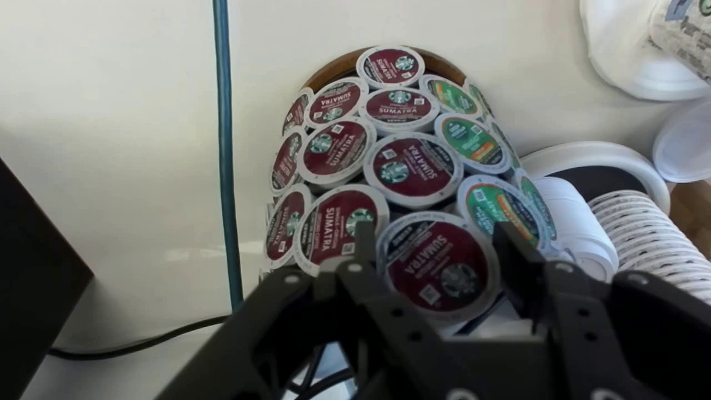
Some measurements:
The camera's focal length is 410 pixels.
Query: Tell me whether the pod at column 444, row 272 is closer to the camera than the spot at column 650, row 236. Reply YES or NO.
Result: YES
